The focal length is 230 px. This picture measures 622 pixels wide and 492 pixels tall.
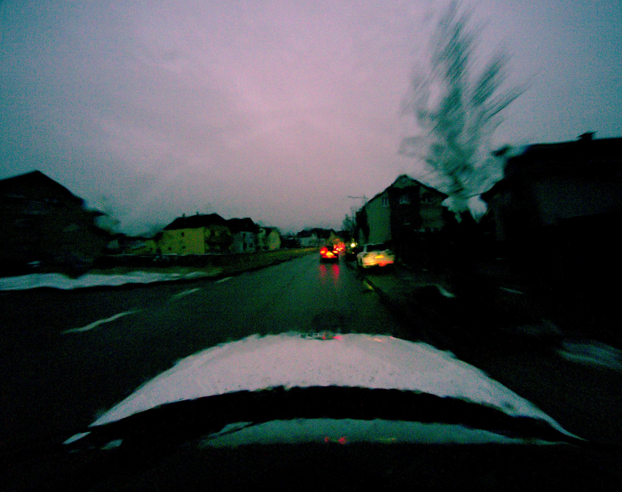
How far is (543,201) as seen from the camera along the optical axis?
12.5m

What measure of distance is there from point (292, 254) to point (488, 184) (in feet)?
98.3

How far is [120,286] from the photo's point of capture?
8763 millimetres

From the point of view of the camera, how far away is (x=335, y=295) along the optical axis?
7283 millimetres

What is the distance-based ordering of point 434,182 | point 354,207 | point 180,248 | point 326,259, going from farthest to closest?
point 180,248
point 354,207
point 326,259
point 434,182

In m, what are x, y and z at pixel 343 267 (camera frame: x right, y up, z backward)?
(2.20, -1.72, -17.88)

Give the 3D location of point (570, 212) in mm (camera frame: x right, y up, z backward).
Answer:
(12133, 1504, -11072)

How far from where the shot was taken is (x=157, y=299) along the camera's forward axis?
22.6 feet

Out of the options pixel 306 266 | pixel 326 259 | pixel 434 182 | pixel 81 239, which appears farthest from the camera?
pixel 81 239

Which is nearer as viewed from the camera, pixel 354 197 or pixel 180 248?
pixel 354 197

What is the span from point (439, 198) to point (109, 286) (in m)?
11.2

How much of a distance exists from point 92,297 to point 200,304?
12.6ft

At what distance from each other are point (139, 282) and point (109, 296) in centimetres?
221

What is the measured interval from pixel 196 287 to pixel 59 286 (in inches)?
199

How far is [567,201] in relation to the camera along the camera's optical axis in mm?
11201

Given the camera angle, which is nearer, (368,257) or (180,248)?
(368,257)

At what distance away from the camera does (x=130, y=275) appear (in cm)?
1188

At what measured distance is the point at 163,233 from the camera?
2626 cm

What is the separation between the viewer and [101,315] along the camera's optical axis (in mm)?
5167

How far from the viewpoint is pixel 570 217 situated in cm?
1112

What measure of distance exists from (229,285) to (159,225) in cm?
2357

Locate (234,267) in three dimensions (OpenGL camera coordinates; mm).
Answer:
(-4915, -1371, -14144)

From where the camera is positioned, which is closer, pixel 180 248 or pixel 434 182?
pixel 434 182
